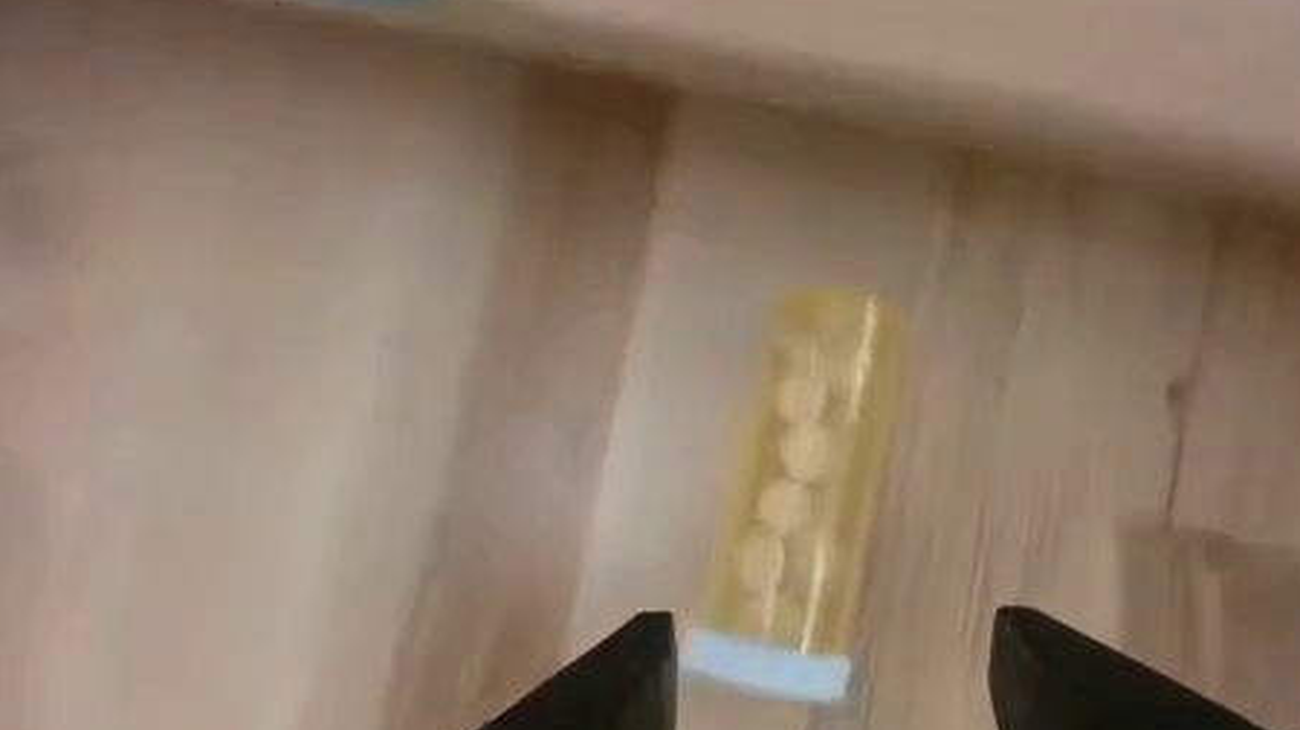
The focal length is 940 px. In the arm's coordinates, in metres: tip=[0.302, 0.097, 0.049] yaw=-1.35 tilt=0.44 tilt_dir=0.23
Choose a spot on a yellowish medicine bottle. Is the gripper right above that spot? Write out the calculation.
Yellowish medicine bottle: pixel (806, 467)
Spot straight below the gripper: (809, 630)
Offset right in the picture ≈ -0.001 m
Offset up in the picture ≈ 0.028 m
Picture right, in the arm's axes = (cos(yaw), sin(yaw)) = (cos(-1.35), sin(-1.35)) = (0.219, -0.976)
Picture up, in the arm's axes = (-sin(yaw), cos(yaw)) = (0.976, 0.219)
Move = offset right × picture right + offset up × picture up = -0.001 × (0.219, -0.976) + 0.028 × (0.976, 0.219) = (0.027, 0.007) m
Target = tip + move = (0.302, 0.097) + (0.027, 0.007) = (0.329, 0.104) m
Distance to move = √(0.027² + 0.007²) = 0.028 m
Lined up (within 0.02 m)? 0.028 ≥ 0.02, so no
